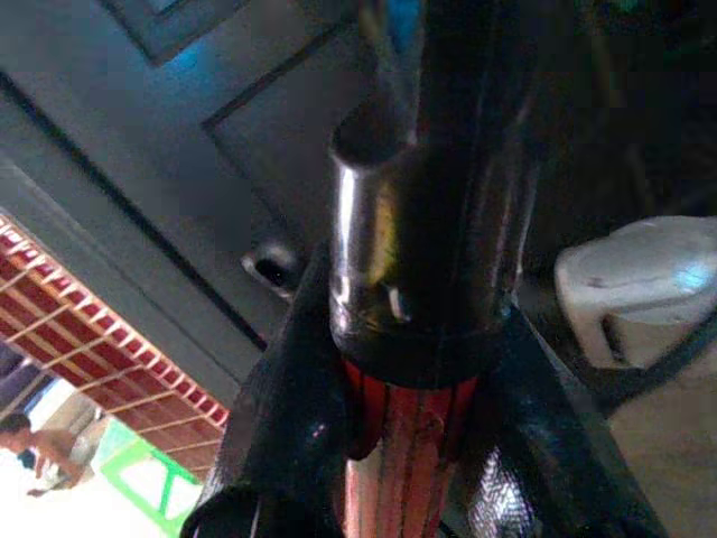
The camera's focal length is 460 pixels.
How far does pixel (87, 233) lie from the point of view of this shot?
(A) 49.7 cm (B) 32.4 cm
A

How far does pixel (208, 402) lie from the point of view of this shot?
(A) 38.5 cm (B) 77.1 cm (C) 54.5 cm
C

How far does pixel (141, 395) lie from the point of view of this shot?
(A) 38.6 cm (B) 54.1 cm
B

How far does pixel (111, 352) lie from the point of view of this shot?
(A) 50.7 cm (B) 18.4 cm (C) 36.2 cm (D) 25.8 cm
A

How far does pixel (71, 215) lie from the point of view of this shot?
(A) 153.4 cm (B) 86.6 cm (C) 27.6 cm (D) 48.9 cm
D

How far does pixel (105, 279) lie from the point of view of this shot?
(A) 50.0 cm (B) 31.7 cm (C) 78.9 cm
A

